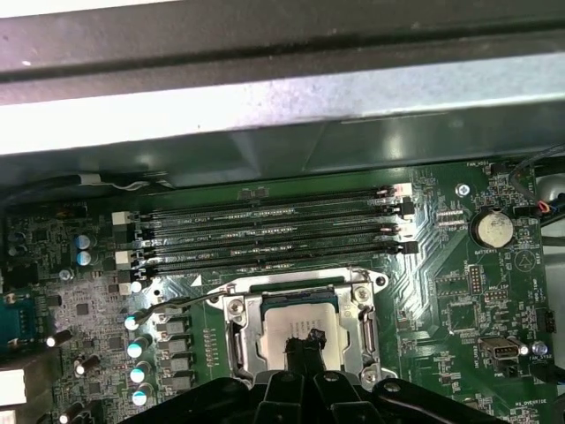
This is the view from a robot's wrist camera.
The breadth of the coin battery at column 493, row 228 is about 2.3 cm.
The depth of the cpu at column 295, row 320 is 19.1 cm.
